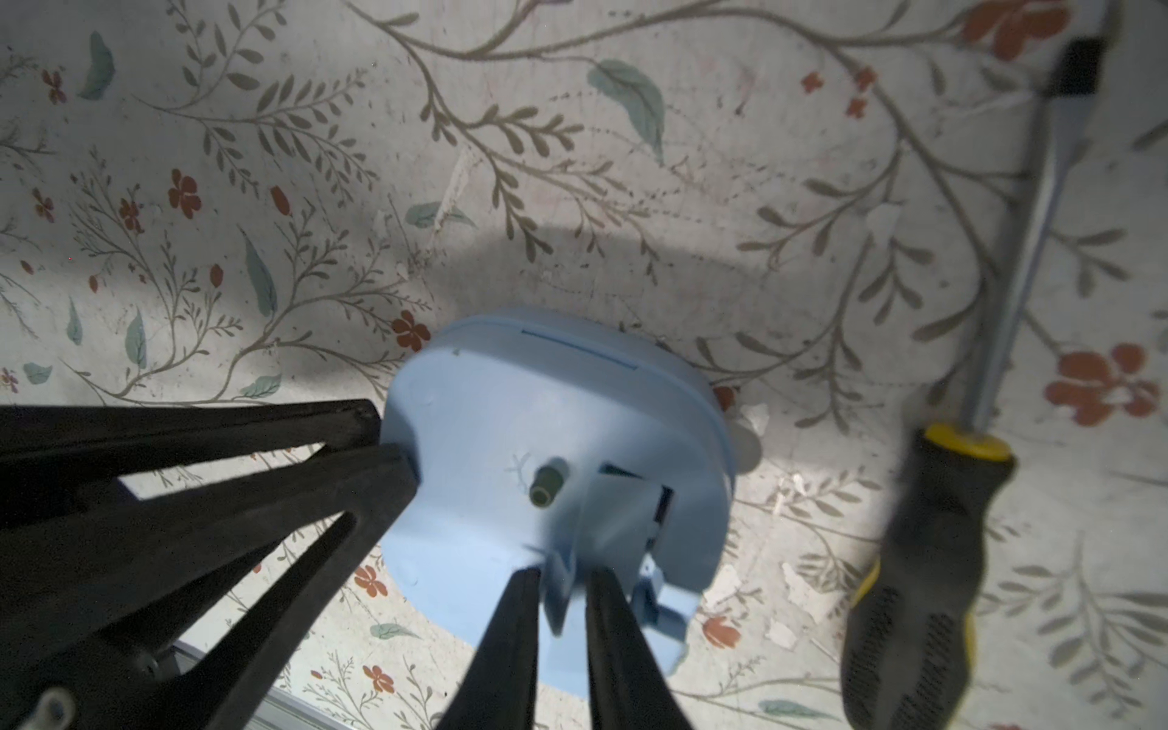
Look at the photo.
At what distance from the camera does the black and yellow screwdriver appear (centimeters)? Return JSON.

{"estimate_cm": 9.9}

